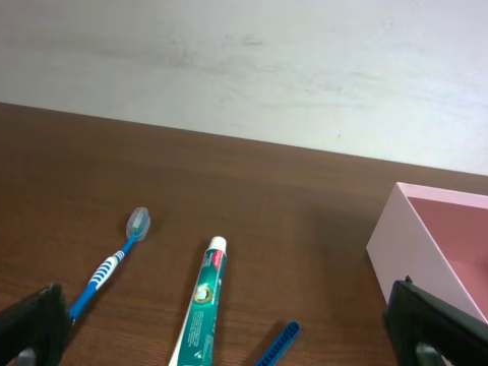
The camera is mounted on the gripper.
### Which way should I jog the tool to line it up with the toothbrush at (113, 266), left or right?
left

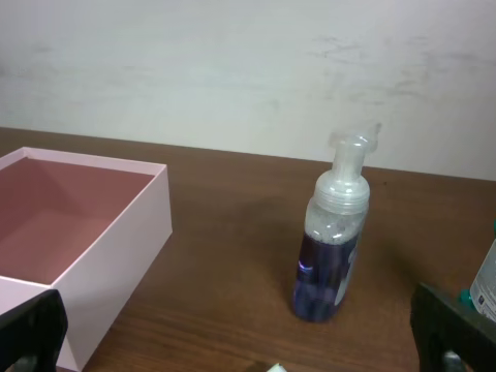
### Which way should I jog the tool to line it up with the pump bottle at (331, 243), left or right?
right

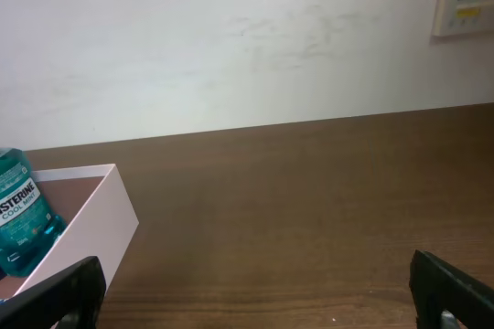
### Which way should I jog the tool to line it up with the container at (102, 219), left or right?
left

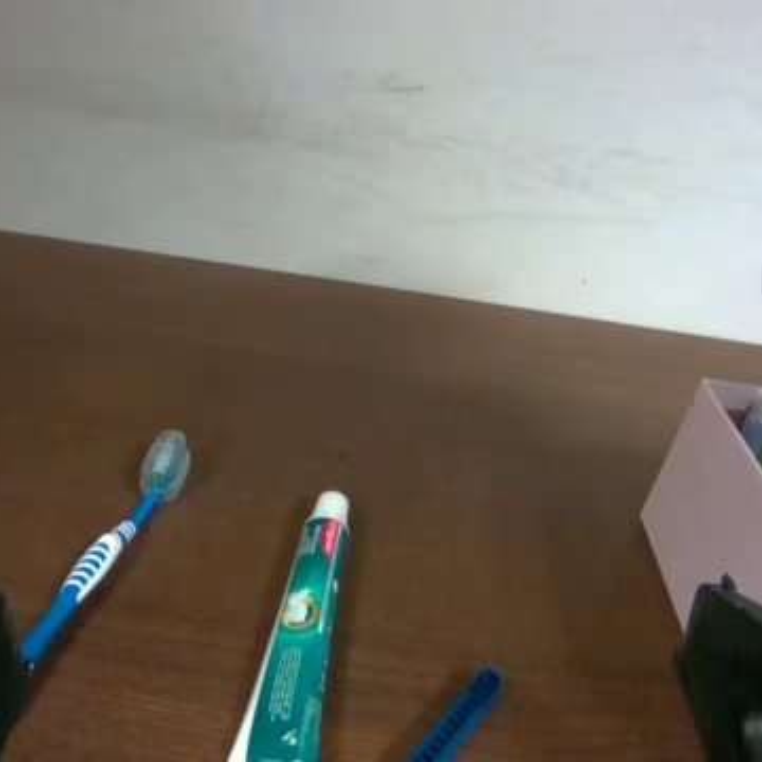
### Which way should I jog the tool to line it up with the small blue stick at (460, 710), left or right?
right

